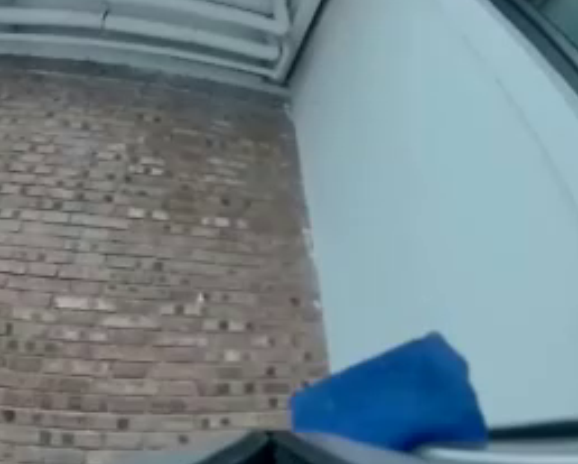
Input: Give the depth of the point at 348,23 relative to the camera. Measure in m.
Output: 1.442 m
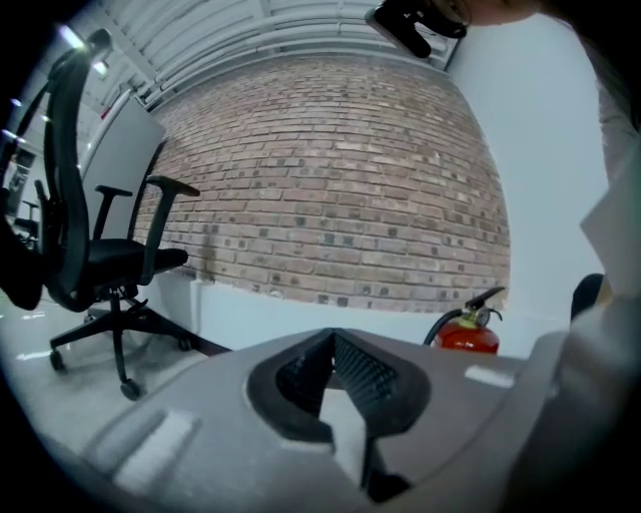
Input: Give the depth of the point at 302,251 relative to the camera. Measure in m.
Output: 0.569 m
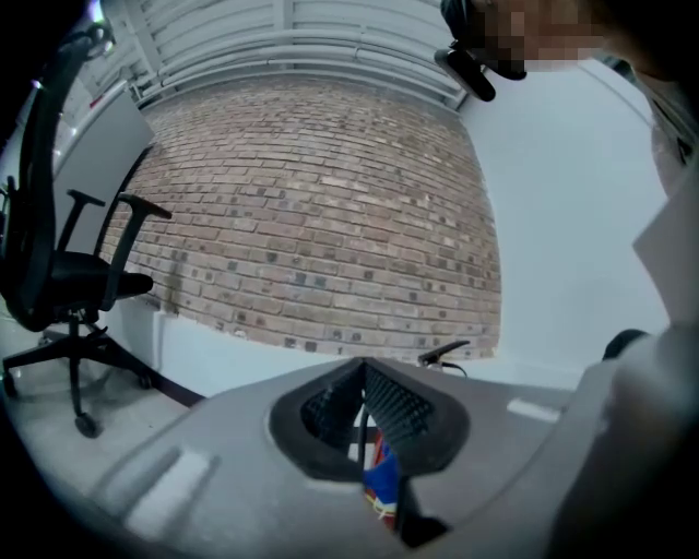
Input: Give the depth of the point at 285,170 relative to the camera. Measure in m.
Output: 0.632 m
